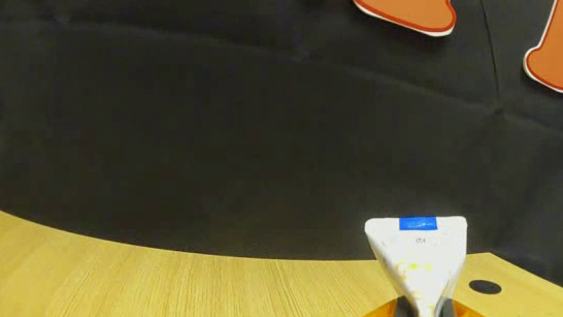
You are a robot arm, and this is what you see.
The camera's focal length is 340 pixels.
Query: Which of these two is further from the camera: the toothpaste at pixel (419, 253), pixel (206, 129)?
Result: pixel (206, 129)
Query: Pixel (465, 314) is how far from the toothpaste at pixel (419, 253)? Give it in centimetres. A rough figure will do. Leave out the unit.
Result: 4
Query: What's the distance to pixel (356, 208) from the camera position? Give it in centimetres. A rough figure will do. Leave out the unit.
Result: 47
